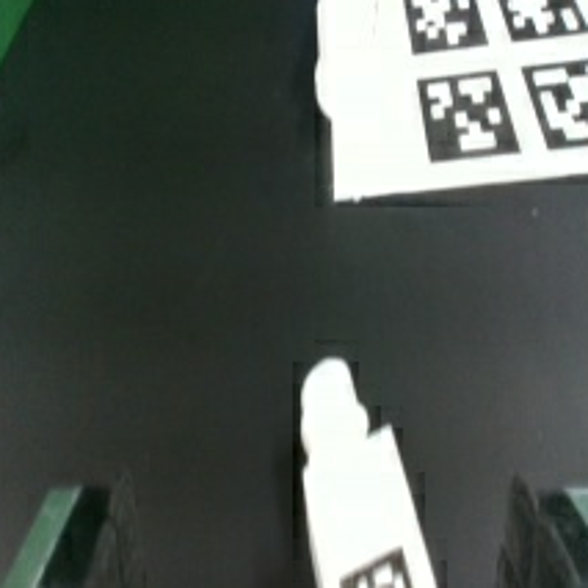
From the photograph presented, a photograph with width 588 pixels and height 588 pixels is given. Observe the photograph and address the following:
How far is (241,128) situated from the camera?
263mm

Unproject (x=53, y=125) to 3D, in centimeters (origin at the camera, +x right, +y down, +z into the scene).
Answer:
(-15.6, -6.2, 28.6)

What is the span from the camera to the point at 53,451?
18.7 cm

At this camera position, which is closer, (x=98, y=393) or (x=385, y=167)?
(x=98, y=393)

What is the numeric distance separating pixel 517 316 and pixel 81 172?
240 mm

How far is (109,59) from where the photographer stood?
1.030 feet

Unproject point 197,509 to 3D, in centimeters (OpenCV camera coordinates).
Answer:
(-3.7, 4.7, 16.9)

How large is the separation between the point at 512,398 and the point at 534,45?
15.4 cm

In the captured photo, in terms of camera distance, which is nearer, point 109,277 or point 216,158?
point 109,277

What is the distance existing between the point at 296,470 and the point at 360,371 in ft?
0.122

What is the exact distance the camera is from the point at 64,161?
0.269 meters

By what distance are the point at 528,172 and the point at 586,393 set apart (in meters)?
0.077

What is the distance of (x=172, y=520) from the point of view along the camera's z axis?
0.169 metres

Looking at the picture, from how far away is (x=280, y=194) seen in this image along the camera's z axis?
0.773ft

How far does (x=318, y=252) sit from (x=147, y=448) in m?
0.094

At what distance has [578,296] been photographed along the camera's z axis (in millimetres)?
189

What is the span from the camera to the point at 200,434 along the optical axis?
0.597 feet

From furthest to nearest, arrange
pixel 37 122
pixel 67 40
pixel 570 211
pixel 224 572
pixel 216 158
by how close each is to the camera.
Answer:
pixel 67 40
pixel 37 122
pixel 216 158
pixel 570 211
pixel 224 572

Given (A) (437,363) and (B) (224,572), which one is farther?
(A) (437,363)

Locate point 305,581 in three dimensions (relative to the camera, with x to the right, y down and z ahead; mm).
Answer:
(4, 57, 154)

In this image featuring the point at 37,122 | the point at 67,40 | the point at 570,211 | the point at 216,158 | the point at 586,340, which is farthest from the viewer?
the point at 67,40

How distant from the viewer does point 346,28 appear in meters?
0.243

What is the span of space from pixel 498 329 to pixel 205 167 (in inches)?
6.35
